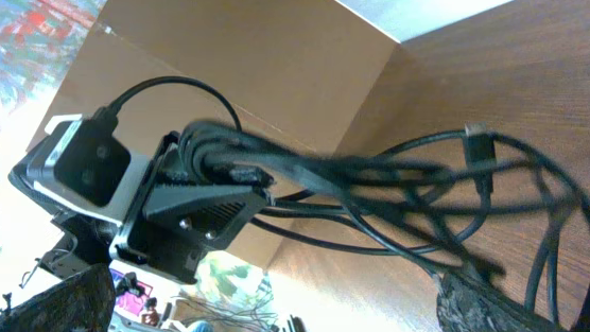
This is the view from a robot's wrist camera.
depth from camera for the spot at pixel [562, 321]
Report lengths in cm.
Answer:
31.7 cm
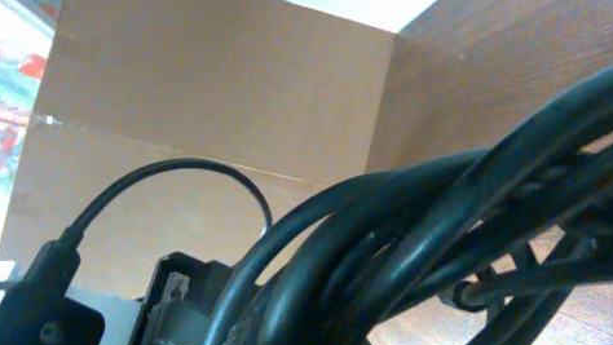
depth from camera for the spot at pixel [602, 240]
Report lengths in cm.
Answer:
9.6 cm
